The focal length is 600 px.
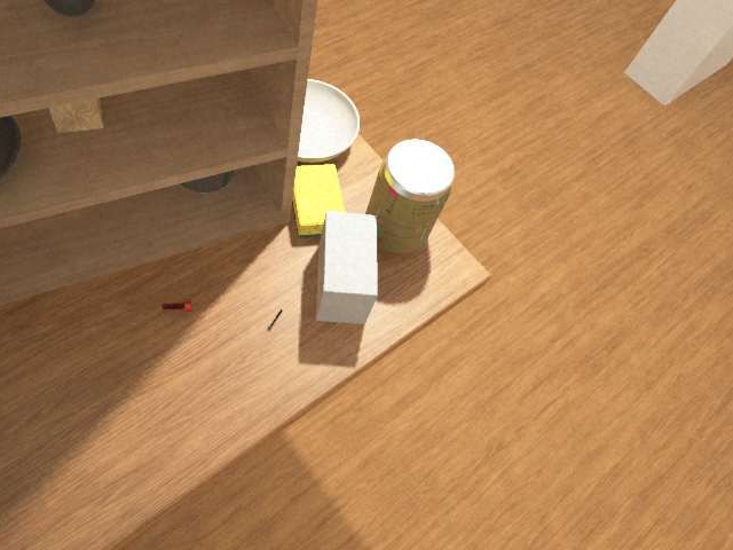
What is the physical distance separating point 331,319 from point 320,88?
0.340 metres

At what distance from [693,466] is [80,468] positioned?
5.051 ft

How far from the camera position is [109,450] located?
0.583 m

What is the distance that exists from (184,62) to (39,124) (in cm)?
20.6

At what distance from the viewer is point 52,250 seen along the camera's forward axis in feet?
2.163

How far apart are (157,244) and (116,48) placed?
0.263m

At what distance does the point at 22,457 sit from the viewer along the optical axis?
565 millimetres

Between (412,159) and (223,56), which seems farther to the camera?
(412,159)

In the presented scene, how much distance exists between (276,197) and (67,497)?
387 millimetres

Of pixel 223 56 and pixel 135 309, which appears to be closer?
pixel 223 56

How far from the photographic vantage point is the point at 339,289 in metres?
0.631

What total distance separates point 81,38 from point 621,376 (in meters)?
1.588

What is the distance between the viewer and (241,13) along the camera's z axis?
517mm

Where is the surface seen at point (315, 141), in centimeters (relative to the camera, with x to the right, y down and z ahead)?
(-7.0, -18.1, 81.5)

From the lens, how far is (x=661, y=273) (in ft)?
6.156

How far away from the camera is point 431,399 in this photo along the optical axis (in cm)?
154.3

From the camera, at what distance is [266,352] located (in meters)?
0.662

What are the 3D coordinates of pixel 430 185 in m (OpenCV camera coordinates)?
(0.068, -0.097, 0.657)

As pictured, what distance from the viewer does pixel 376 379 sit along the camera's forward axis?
1540mm

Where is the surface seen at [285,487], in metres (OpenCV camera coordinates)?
(-0.186, 0.488, 1.374)
